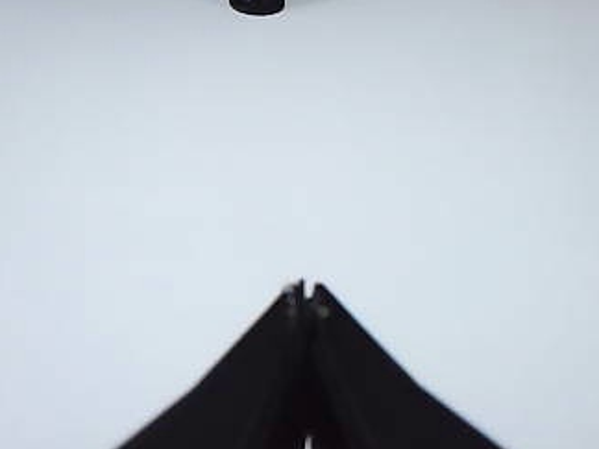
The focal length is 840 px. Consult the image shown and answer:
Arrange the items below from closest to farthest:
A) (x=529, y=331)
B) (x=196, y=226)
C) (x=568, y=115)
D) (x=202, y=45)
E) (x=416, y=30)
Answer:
(x=529, y=331)
(x=196, y=226)
(x=568, y=115)
(x=202, y=45)
(x=416, y=30)

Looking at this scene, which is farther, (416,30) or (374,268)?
(416,30)

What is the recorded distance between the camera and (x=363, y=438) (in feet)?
0.284

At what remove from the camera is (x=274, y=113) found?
352mm

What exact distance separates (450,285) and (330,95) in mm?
120

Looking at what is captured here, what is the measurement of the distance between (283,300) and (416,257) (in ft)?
0.567

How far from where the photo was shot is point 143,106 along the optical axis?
350 millimetres

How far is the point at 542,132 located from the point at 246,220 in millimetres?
140

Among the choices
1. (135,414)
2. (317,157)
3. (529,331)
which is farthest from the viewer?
(317,157)

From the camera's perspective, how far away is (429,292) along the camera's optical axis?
11.02 inches

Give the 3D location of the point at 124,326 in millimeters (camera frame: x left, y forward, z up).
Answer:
(53, 261, -31)

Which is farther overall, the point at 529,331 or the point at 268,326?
the point at 529,331

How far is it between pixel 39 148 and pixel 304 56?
0.132 metres

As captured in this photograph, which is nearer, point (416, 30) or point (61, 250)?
point (61, 250)

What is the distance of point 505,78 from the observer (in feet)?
1.272

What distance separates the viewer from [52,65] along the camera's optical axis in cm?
37.0

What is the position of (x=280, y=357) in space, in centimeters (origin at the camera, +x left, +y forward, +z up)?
(0.2, 10.5, -1.6)

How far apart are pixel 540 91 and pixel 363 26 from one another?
0.311 feet

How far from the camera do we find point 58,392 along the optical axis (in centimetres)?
24.2

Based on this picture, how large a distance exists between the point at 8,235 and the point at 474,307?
157 millimetres

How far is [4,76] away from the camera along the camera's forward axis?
1.184 feet

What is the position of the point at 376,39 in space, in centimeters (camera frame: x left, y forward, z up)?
(-3.8, 40.8, 9.1)

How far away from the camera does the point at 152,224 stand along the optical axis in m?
0.296
